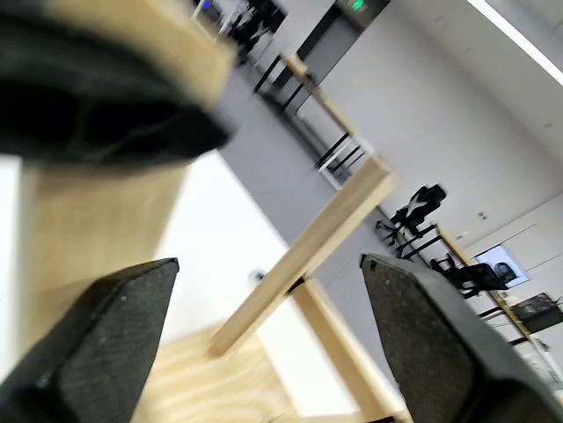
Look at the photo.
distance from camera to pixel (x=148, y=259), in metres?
Around 0.10 metres.
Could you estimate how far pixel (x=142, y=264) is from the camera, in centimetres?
8 centimetres, roughly.
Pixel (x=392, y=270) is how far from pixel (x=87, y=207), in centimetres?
Best guess: 9 centimetres.
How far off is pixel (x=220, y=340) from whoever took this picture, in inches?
10 inches from the camera.
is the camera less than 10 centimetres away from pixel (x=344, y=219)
No.
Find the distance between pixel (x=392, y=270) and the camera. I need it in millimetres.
It's about 78 millimetres away.
